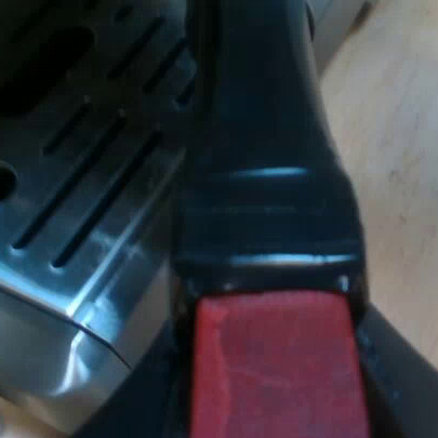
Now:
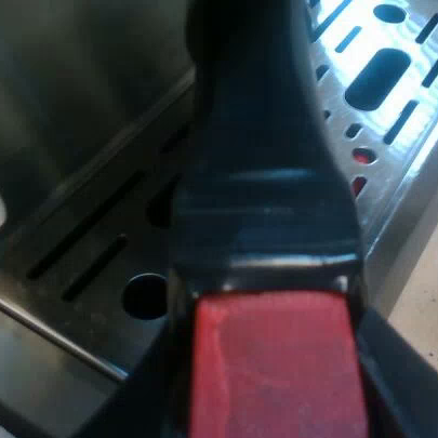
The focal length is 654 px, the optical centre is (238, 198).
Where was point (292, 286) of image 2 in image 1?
moved
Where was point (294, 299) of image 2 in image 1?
moved
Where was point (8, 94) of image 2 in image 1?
out of view
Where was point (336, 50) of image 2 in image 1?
out of view
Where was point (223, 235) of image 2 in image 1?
moved
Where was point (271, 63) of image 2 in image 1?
moved
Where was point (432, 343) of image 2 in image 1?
hidden
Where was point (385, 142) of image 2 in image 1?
hidden
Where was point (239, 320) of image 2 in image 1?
moved
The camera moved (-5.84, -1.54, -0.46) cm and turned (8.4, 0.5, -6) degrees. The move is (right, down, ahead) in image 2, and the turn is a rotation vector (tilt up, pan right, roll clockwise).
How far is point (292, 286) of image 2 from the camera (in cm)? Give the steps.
Same point in image 1: it moved, so can't triangulate
Estimated depth ~ 8.5 cm
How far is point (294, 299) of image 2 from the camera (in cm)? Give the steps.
Same point in image 1: it moved, so can't triangulate
Estimated depth ~ 8.5 cm
